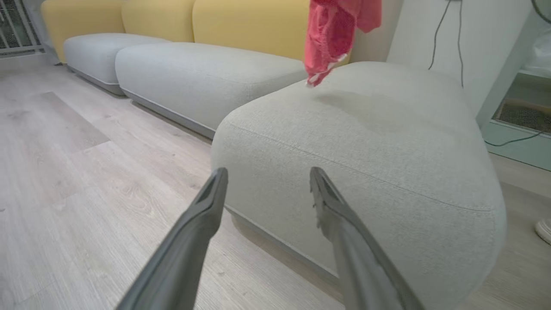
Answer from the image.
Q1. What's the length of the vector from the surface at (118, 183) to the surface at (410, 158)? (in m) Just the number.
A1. 0.921

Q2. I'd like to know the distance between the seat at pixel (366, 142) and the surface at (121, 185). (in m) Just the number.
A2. 0.837

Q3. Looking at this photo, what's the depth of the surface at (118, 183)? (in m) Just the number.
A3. 0.775

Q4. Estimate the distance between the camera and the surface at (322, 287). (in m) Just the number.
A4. 0.501

